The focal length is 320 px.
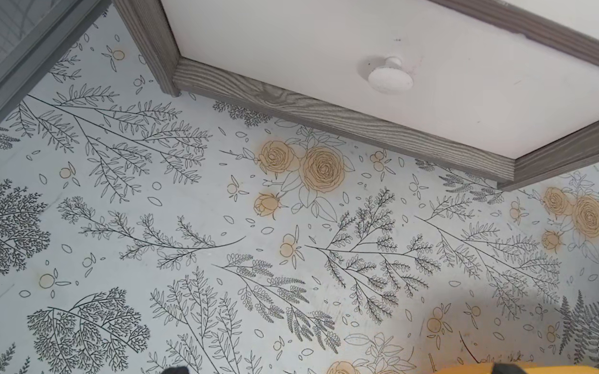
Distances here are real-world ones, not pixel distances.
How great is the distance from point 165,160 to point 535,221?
33.9cm

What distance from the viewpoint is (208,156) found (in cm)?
27.3

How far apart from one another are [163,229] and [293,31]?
16.5 cm

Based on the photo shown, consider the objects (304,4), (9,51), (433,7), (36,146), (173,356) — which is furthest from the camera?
(9,51)

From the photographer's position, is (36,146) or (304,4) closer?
(304,4)

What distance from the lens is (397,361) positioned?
253 mm

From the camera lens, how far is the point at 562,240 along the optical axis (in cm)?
29.1

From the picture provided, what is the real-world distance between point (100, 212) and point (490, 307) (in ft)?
1.07

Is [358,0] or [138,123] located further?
[138,123]

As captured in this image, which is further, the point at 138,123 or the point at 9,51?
the point at 9,51

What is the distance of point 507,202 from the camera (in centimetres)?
29.3

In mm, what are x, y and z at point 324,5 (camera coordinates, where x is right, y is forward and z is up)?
(14, 172, 89)

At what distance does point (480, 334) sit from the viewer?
26.3 cm

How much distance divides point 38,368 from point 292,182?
0.21m

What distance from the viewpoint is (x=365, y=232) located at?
0.896 feet

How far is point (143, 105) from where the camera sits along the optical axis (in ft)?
0.91

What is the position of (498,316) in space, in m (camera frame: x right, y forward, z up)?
(0.178, 0.268, -0.108)

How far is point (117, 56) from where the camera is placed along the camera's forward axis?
0.28 m

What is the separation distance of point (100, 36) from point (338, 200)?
0.23 meters

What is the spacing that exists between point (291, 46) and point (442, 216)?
18.8 centimetres

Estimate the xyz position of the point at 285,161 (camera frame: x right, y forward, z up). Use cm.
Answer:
(-1.0, 27.9, 2.0)

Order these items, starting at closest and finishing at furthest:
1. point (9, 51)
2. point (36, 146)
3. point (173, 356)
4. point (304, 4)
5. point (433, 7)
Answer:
point (433, 7) < point (304, 4) < point (173, 356) < point (36, 146) < point (9, 51)

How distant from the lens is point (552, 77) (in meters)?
0.17
